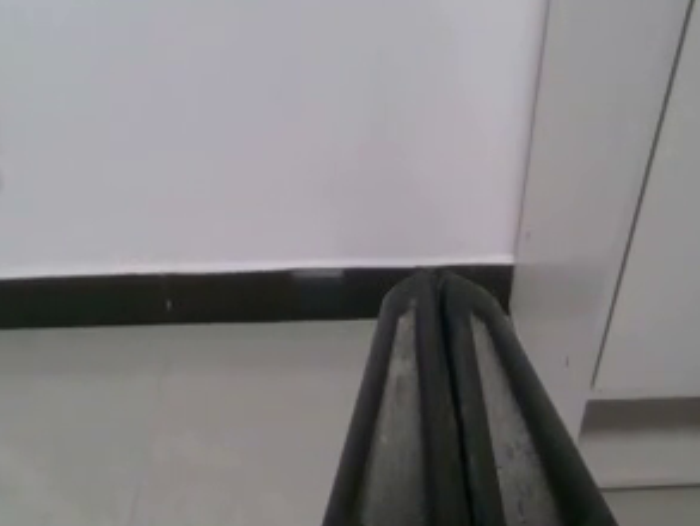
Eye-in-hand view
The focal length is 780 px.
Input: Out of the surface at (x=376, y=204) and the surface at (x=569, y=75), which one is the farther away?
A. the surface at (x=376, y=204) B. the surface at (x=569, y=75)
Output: A.
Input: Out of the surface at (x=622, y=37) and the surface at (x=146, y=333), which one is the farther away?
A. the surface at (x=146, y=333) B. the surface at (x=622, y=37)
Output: A.
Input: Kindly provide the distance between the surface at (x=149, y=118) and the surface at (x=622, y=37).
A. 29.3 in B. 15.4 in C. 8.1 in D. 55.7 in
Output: B.
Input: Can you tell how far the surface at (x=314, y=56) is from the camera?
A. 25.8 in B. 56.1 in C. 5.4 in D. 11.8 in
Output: A.
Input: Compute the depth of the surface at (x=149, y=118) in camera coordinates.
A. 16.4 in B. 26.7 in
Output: B.
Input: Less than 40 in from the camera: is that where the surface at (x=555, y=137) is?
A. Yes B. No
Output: A.
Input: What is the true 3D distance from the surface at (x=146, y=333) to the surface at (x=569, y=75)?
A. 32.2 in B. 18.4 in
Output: B.
